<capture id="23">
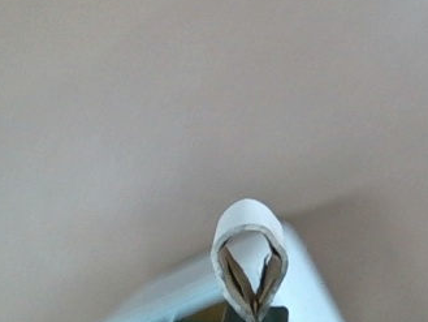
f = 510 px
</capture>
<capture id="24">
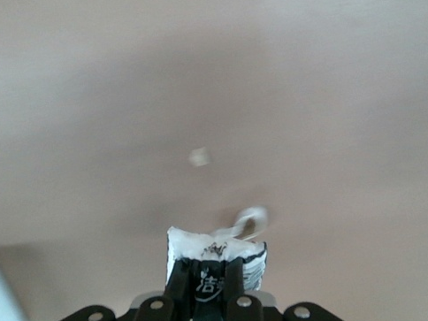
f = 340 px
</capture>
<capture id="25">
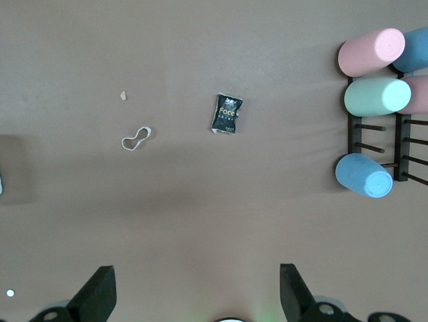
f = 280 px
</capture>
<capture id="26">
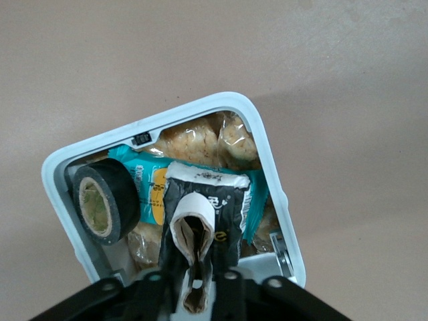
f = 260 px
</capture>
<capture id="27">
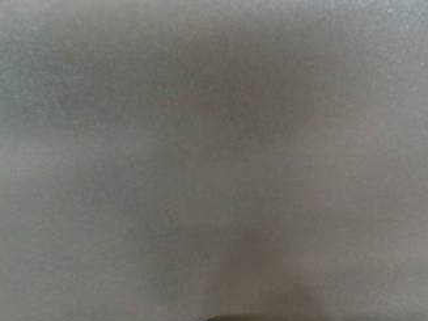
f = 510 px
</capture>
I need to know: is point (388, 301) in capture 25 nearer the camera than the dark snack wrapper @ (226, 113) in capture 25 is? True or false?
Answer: False.
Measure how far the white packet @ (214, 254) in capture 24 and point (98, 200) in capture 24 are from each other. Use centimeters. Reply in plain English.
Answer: The actual distance between the white packet @ (214, 254) in capture 24 and point (98, 200) in capture 24 is close to 27.2 cm.
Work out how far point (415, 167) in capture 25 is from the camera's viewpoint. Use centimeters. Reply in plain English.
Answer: The distance between the lens and point (415, 167) in capture 25 is 62.7 cm.
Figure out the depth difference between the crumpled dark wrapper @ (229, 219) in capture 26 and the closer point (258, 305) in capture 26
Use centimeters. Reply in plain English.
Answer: The additional distance from the camera to the crumpled dark wrapper @ (229, 219) in capture 26, beyond point (258, 305) in capture 26, is 5.2 cm.
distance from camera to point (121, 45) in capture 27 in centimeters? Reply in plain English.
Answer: Relative to the camera, point (121, 45) in capture 27 sits at a depth of 14.2 cm.
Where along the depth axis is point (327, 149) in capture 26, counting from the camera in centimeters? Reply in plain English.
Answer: Point (327, 149) in capture 26 has a depth from the camera of 27.0 cm.
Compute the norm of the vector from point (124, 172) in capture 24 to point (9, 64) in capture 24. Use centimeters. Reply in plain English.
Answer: The 3D distance between point (124, 172) in capture 24 and point (9, 64) in capture 24 comes to 15.5 cm.
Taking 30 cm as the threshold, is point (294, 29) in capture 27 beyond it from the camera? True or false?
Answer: False.
